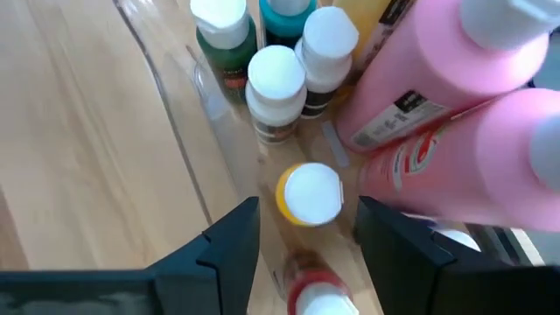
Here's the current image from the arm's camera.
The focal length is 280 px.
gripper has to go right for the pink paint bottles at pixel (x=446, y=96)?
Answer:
yes
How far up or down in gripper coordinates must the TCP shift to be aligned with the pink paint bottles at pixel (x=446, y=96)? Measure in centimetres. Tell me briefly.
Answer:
It's 4.0 centimetres up.
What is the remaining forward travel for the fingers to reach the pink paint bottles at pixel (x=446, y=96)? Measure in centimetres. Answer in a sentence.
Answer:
The axial distance from the jaws to the pink paint bottles at pixel (x=446, y=96) is 1.2 centimetres.
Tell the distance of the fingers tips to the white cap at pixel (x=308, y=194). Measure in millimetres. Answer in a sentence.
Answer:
The distance separating the white cap at pixel (x=308, y=194) from the fingertips is 14 millimetres.
